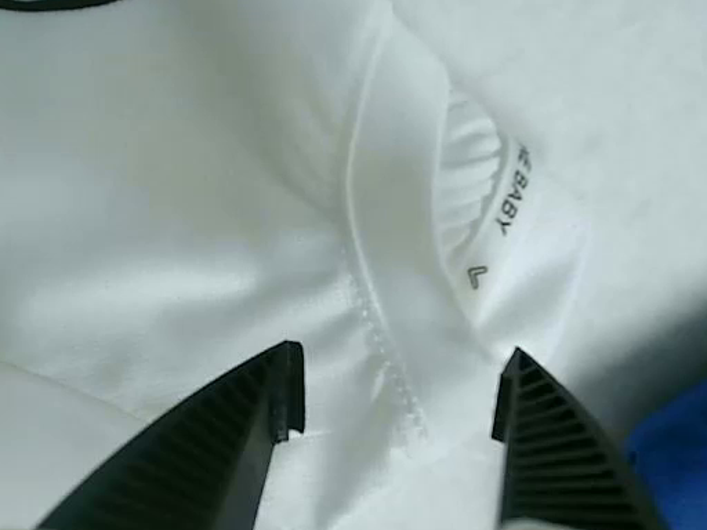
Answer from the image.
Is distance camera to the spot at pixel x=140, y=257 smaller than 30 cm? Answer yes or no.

yes

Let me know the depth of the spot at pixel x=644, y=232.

16.8 cm

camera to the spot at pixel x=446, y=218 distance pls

15.8 cm

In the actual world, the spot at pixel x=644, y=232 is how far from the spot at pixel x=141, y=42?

13.4 cm

